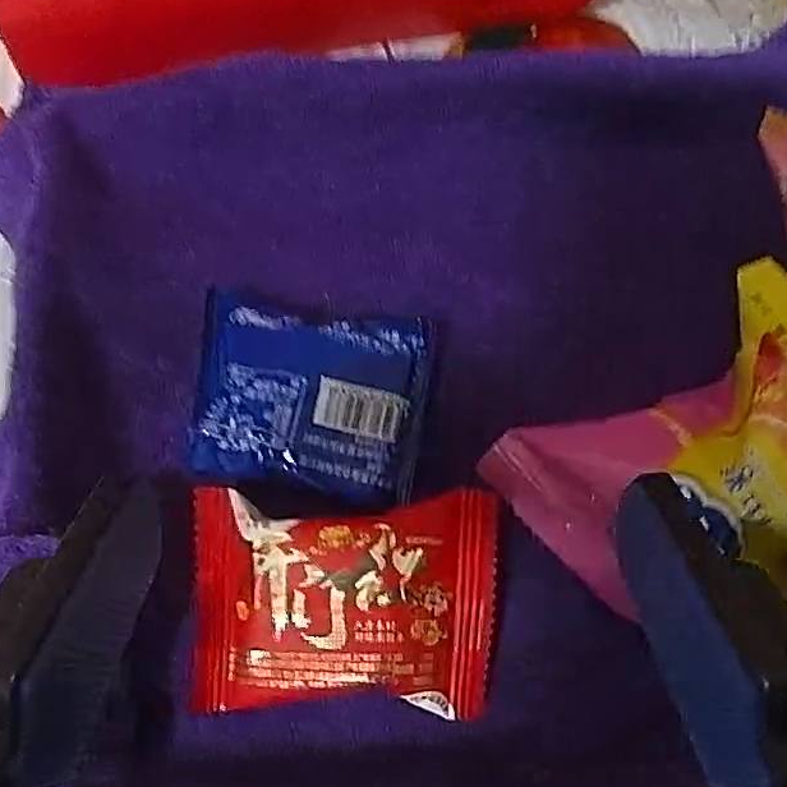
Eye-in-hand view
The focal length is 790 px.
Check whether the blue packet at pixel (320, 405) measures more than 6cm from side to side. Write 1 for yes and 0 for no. 0
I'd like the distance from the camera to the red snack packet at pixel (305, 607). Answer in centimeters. 16
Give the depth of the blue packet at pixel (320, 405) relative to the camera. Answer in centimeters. 19
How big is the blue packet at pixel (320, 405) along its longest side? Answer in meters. 0.06
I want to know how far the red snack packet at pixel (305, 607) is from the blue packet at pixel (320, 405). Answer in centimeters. 5
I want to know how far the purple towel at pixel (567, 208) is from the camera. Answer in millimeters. 237
